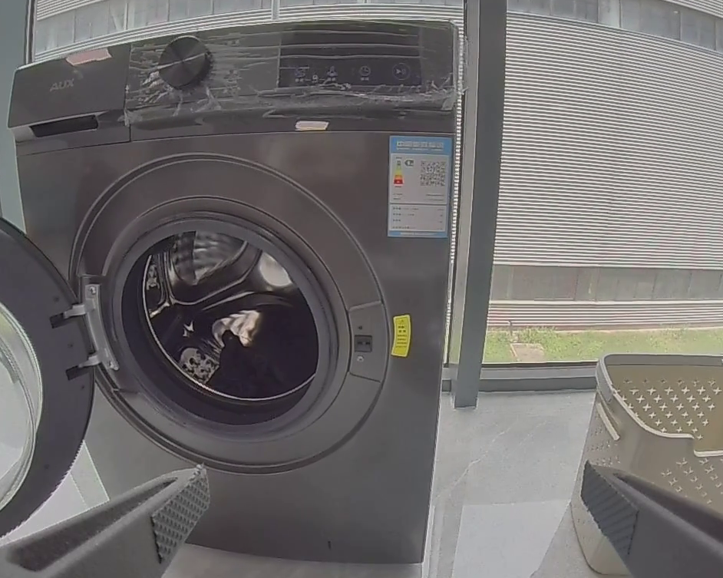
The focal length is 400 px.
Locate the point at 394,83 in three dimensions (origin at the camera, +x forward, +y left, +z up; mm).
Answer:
(378, -32, 211)

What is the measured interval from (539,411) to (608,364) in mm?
467

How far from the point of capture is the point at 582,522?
25.37 inches

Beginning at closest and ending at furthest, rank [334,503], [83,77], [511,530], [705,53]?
[83,77]
[334,503]
[511,530]
[705,53]

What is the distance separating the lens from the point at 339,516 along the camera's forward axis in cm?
59.6

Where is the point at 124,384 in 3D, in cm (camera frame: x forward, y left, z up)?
(55.4, 36.1, -14.7)

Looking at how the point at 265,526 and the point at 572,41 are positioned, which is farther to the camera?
the point at 572,41

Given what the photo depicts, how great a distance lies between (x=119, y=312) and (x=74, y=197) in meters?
0.166

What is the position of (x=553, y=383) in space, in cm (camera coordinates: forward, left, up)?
(116.5, -60.4, -30.4)

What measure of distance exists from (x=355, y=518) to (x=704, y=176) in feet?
4.436

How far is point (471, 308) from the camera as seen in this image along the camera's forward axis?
1020 millimetres

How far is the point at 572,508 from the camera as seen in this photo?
28.03 inches

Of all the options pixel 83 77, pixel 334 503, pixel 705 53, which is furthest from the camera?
pixel 705 53

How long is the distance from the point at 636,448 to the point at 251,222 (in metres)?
0.608

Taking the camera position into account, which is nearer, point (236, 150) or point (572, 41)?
point (236, 150)

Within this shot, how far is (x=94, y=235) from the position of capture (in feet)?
1.556

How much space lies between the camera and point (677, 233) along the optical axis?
1.031m

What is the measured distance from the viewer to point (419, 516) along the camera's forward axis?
58.9 cm

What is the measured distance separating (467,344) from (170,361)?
0.746 m

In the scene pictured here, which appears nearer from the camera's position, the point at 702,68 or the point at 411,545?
the point at 411,545

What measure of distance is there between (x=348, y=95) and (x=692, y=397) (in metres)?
0.857

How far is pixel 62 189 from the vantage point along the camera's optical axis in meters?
0.453

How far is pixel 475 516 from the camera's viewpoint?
74.5 centimetres
